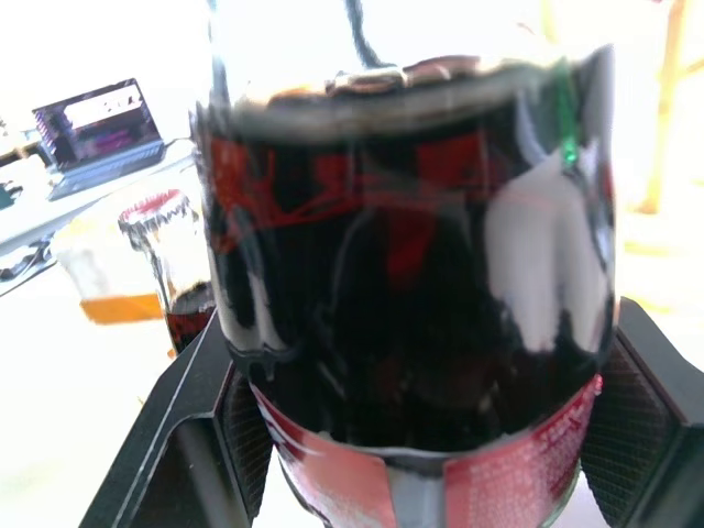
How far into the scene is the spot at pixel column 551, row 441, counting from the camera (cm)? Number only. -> 5.8
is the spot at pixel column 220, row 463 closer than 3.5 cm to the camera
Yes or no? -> No
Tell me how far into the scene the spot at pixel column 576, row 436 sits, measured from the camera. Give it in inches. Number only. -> 2.4
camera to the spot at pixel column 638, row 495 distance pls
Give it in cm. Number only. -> 5.8
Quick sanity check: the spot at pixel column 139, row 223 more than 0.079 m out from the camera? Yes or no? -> Yes
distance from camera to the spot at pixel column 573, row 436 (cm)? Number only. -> 6.1
